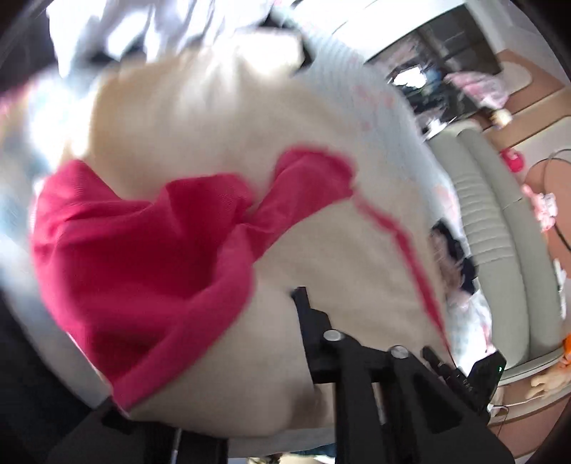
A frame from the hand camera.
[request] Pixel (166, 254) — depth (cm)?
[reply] About 8.3cm
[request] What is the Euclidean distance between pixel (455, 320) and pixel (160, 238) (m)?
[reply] About 0.562m
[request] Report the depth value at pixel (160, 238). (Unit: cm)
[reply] About 8.1cm
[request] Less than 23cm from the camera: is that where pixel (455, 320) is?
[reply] No
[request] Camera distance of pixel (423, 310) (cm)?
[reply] About 23.8cm
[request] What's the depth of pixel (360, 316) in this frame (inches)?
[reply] About 6.1in
